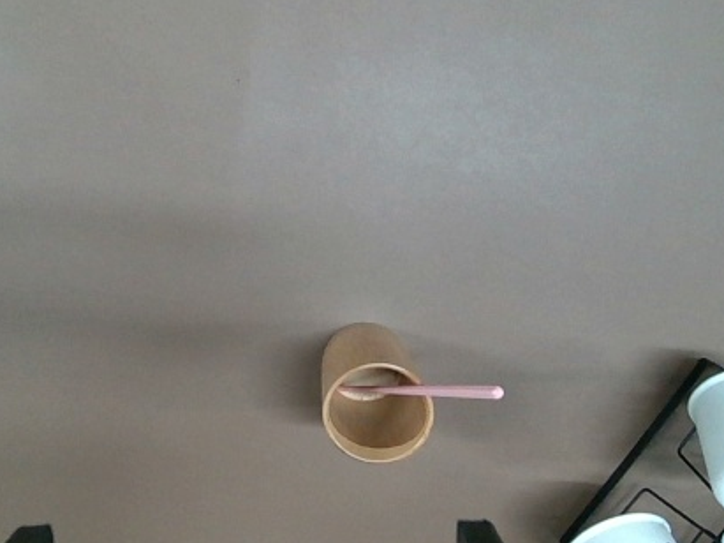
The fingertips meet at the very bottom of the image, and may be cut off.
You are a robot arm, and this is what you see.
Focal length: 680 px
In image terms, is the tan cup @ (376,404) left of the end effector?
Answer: No.
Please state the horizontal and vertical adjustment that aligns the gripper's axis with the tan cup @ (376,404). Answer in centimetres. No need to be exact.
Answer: Right 7 centimeters, then down 9 centimeters.
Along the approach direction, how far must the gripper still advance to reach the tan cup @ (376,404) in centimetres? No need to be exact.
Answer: 40 centimeters.
